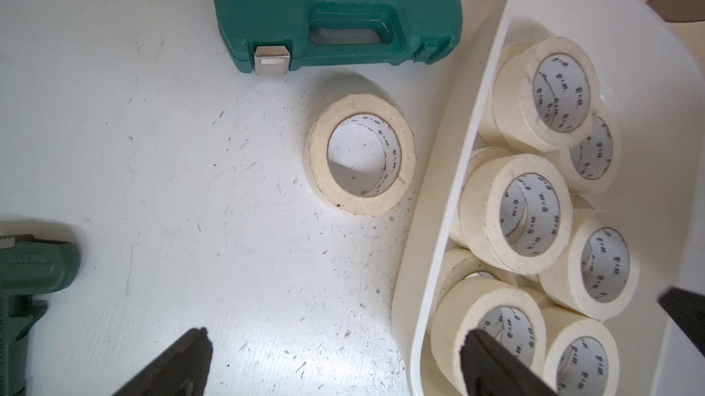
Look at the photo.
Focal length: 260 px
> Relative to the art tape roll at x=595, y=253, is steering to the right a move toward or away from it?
Toward.
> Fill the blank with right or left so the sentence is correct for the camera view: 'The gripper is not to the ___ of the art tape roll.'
Right.
